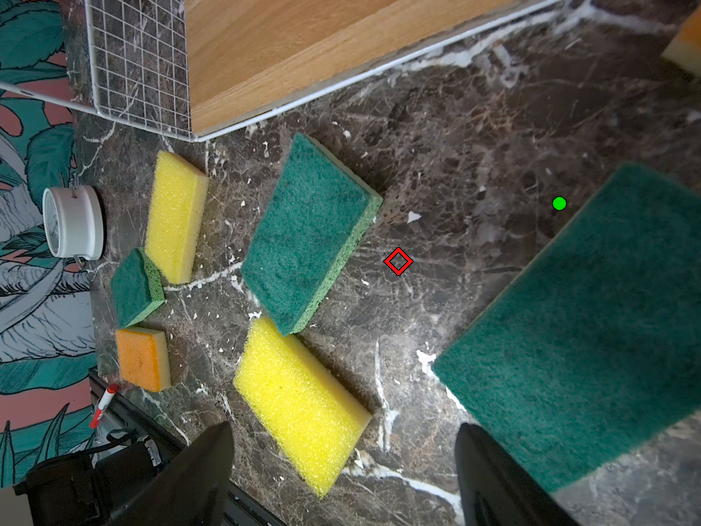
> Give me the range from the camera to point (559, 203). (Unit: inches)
5.4
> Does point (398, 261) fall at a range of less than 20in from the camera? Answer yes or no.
yes
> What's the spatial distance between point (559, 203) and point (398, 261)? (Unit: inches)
3.3
